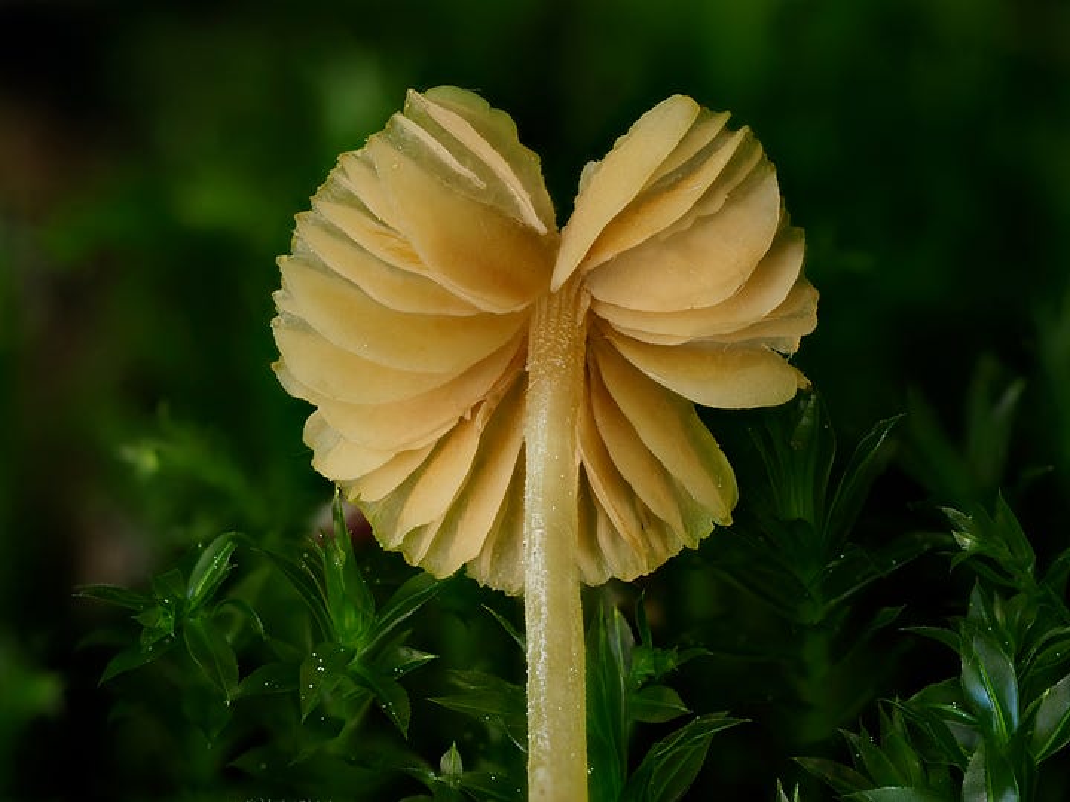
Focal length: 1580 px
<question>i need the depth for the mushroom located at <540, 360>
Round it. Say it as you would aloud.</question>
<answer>four centimetres</answer>
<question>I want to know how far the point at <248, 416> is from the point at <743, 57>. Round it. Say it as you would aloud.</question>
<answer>two centimetres</answer>
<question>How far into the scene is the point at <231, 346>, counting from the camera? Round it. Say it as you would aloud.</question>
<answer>six centimetres</answer>
